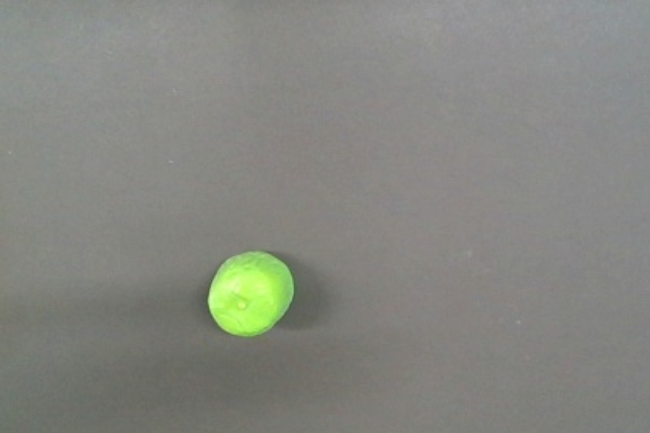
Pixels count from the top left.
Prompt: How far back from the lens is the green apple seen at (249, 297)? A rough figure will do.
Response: roughly 53 cm

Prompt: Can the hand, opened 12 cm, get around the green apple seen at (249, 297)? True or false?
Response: true

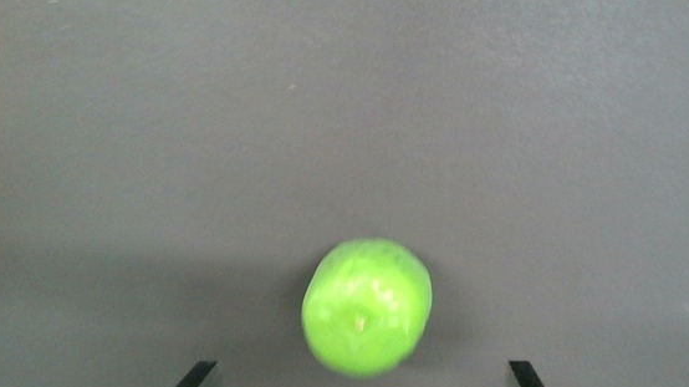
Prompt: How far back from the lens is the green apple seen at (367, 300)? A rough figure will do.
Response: roughly 25 cm

